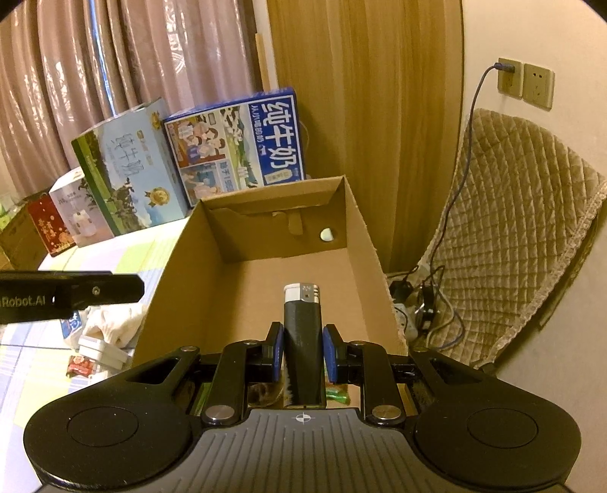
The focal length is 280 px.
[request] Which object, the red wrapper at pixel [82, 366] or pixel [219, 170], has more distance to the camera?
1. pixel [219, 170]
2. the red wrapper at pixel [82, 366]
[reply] 1.
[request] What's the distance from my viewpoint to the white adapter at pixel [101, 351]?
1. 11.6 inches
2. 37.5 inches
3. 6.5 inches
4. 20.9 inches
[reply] 1.
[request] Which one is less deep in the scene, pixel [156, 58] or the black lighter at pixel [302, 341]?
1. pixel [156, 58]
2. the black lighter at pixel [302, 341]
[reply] 2.
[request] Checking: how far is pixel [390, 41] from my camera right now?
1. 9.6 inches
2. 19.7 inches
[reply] 2.
